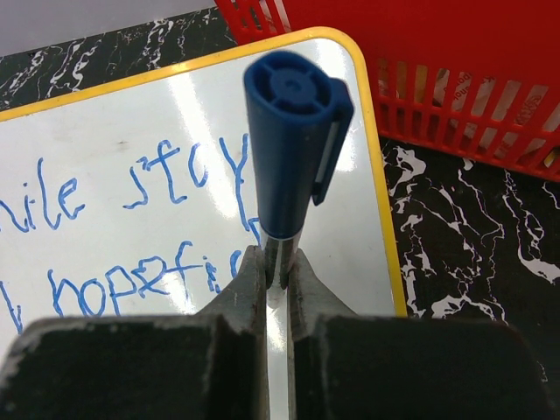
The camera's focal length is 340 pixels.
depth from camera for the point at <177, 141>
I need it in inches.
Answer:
7.7 inches
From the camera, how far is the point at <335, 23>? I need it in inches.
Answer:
9.7 inches
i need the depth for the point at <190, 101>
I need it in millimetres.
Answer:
194 millimetres
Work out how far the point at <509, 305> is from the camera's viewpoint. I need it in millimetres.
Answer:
259 millimetres
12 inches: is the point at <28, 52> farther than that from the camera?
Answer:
yes
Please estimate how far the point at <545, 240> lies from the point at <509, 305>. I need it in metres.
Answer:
0.065 metres
